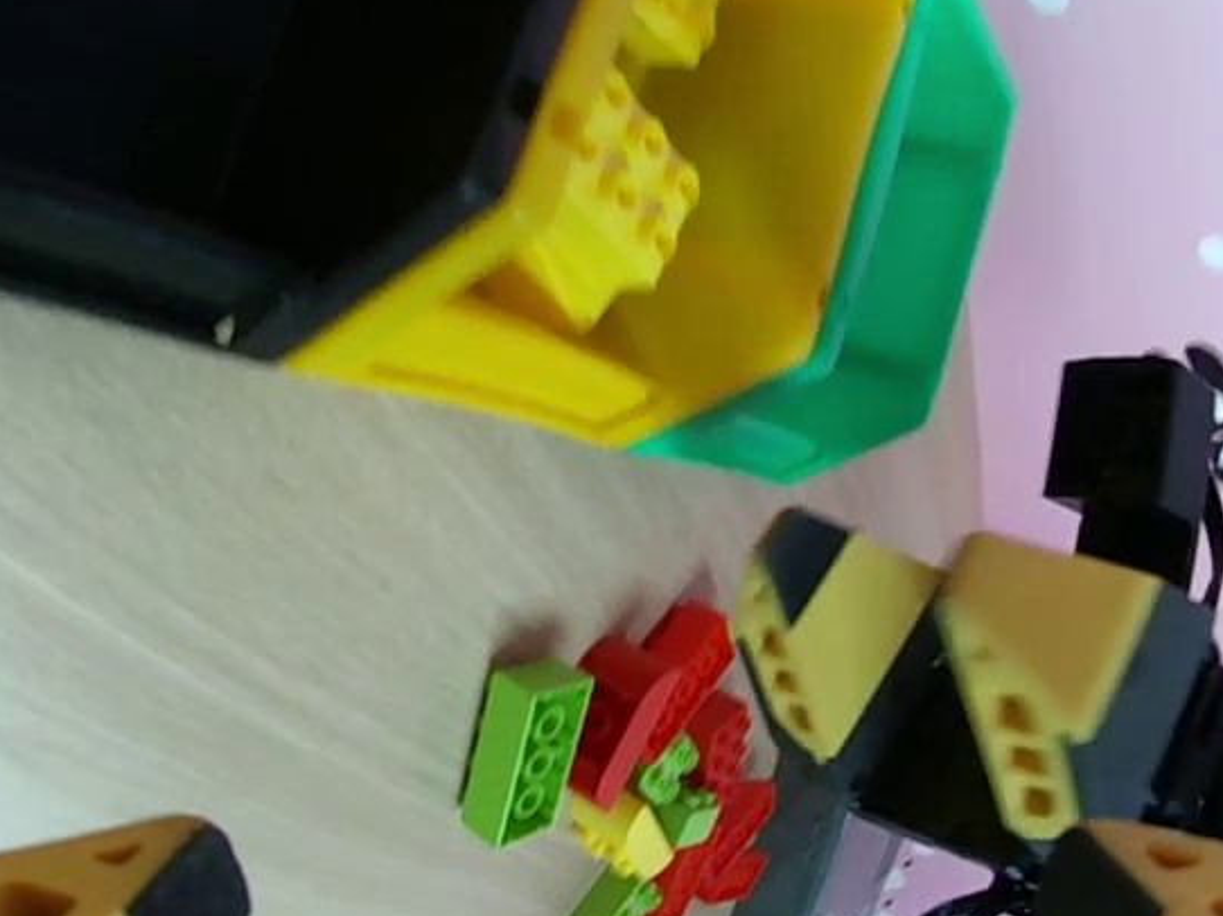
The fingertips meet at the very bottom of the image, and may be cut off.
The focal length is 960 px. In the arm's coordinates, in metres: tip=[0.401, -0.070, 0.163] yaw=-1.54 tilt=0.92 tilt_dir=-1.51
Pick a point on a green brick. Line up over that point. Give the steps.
Green brick: at (535, 707)
Where the gripper would land: (65, 457)
Offset right in the image ≈ 0.119 m
Offset up in the image ≈ -0.137 m
Image right, in the arm's axes = (cos(yaw), sin(yaw)) = (cos(-1.54), sin(-1.54)) = (0.031, -1.000)
Image up, in the arm's axes = (-sin(yaw), cos(yaw)) = (1.000, 0.031)
Move = offset right × image right + offset up × image up = 0.119 × (0.031, -1.000) + (-0.137) × (1.000, 0.031) = (-0.133, -0.123) m
Target = tip + move = (0.401, -0.070) + (-0.133, -0.123) = (0.268, -0.193) m
Length of the move = √((-0.133)² + (-0.123)²) = 0.181 m
Lined up to begin with (within 0.02 m)? 0.181 ≥ 0.02, so no
